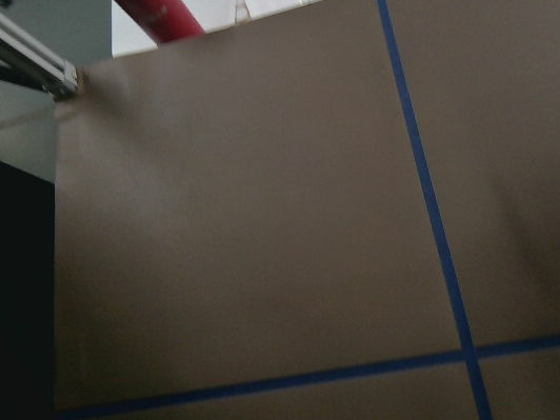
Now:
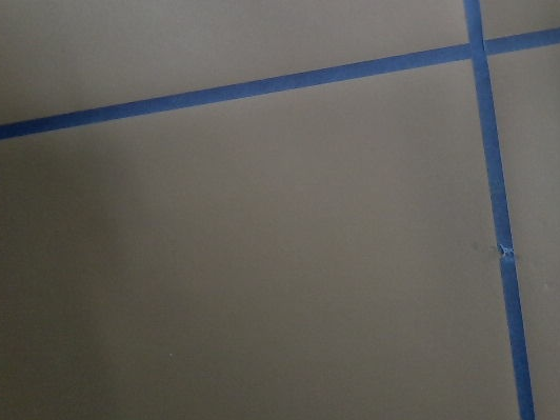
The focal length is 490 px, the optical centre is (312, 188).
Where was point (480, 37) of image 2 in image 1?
[470, 345]
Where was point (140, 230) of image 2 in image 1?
out of view
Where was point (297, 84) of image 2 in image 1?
[329, 378]
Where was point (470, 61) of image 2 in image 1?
[464, 363]
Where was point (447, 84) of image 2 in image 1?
[448, 382]
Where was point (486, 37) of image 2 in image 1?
[475, 345]
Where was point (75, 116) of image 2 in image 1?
[164, 398]
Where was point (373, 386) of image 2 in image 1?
out of view
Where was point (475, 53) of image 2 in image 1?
[467, 357]
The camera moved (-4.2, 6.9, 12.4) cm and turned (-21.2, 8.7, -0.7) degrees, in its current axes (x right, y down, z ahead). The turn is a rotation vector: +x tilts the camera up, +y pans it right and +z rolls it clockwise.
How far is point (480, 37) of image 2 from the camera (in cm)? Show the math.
In image 1: (470, 345)
Lens distortion: small
With the camera's turn undone = (470, 345) rotated by (21.2, -8.7, 0.7) degrees = (384, 158)
Disparity in y = 158 - 37 = 121 px
Pixels from centre = 158 - 188 = -30 px
Depth = (focal length * move down - pixels from centre * move ahead) / disparity = (490 * 6.9 - (-30) * 12.4) / 121 = (3381 - (-372)) / 121 = 3753 / 121 = 31.0 cm
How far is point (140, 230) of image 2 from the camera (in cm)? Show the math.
In image 1: out of view, so can't triangulate
Estimated depth: about 33.9 cm
